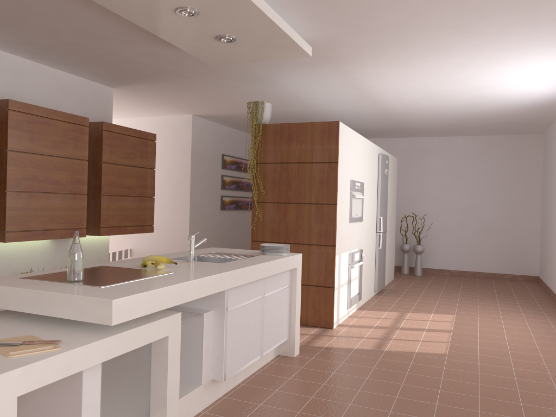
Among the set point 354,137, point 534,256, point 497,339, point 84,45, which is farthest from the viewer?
point 534,256

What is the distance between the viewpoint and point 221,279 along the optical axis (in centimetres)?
262

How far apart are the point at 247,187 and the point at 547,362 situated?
20.1 ft

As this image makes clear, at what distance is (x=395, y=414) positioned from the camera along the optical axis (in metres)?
2.75

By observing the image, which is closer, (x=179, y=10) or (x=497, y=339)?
(x=179, y=10)

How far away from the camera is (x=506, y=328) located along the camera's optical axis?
4835mm

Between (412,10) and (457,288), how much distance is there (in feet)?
16.7

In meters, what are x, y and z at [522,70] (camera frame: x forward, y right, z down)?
(4.51, 2.29, -1.29)

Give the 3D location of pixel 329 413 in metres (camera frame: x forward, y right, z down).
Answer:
(2.74, 0.30, 1.17)

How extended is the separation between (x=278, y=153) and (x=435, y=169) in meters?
4.86

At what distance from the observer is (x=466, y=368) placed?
11.7 feet

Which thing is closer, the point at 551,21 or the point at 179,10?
the point at 179,10

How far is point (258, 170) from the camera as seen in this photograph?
4.93 metres

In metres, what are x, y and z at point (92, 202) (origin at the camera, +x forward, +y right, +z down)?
(5.08, -1.96, -0.06)

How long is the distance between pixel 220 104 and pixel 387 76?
2.45m

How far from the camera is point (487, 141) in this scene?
332 inches

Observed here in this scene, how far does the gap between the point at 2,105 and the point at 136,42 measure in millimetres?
1247

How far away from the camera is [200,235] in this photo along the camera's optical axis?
755 cm

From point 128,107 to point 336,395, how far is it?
5.22 m

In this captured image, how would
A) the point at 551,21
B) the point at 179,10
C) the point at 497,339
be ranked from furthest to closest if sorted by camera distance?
the point at 497,339
the point at 551,21
the point at 179,10

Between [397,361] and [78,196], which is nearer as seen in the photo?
[397,361]

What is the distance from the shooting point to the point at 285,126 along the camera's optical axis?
482 cm

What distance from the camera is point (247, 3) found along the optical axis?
9.29ft
